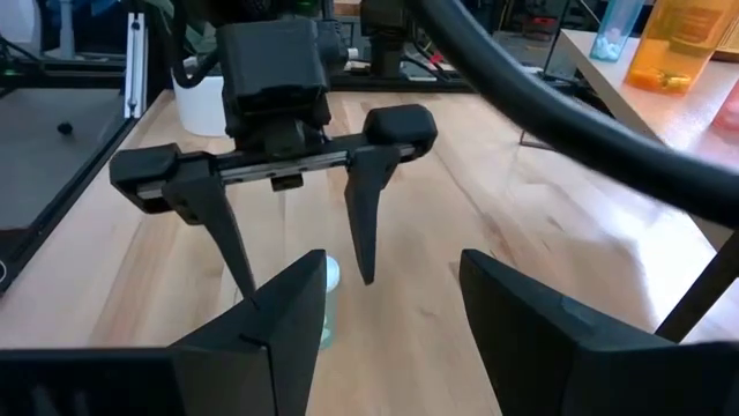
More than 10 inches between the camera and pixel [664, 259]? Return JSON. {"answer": true}
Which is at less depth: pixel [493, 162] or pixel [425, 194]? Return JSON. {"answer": "pixel [425, 194]"}
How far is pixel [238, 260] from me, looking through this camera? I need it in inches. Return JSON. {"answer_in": 8.5}
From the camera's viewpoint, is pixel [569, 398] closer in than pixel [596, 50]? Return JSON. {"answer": true}
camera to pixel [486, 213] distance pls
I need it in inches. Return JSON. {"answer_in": 15.1}
